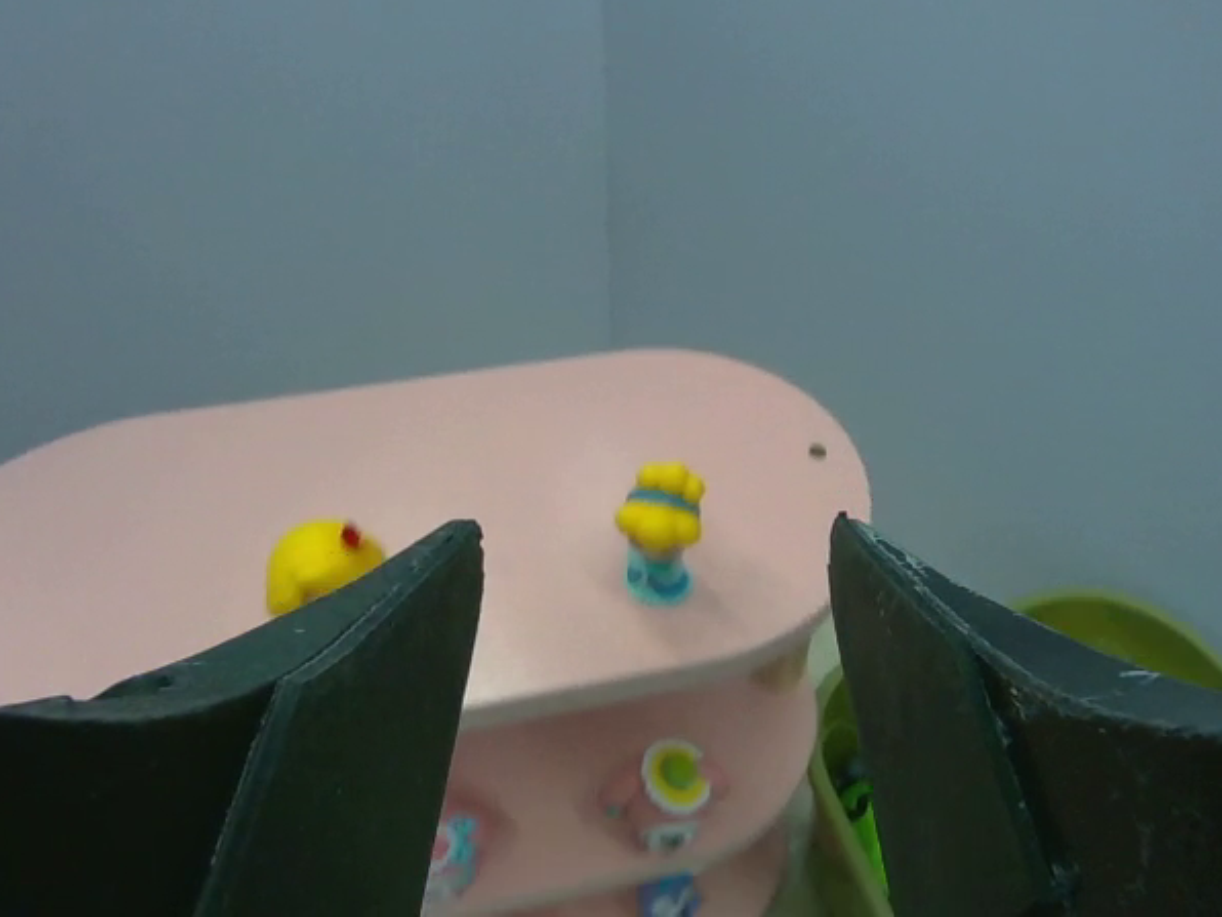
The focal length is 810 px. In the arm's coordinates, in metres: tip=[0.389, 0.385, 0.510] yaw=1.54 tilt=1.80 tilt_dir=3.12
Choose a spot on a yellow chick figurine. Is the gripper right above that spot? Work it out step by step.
Yellow chick figurine: pixel (322, 556)
Where the gripper would land: (653, 865)
Gap right in the picture ≈ -0.101 m
Gap up in the picture ≈ 0.064 m
Picture right, in the arm's axes = (cos(yaw), sin(yaw)) = (cos(1.54), sin(1.54)) = (0.031, 1.000)
Picture up, in the arm's axes = (-sin(yaw), cos(yaw)) = (-1.000, 0.031)
Move = gap right * picture right + gap up * picture up = -0.101 * (0.031, 1.000) + 0.064 * (-1.000, 0.031) = (-0.067, -0.099) m
Goal = tip + move = (0.389, 0.385) + (-0.067, -0.099) = (0.322, 0.286) m
Distance to move = sqrt((-0.067)^2 + (-0.099)^2) = 0.120 m
Lined up (within 0.02 m)? 0.120 >= 0.02, so no
